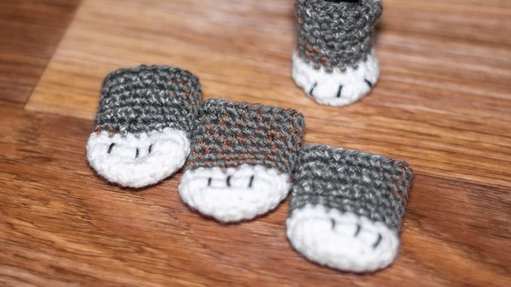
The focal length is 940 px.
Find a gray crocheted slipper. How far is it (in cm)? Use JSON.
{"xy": [347, 207], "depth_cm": 42.2}
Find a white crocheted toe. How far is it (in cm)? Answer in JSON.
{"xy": [342, 240], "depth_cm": 41.4}
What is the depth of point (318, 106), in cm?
48.9
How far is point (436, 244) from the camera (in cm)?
44.2
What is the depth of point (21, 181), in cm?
46.5
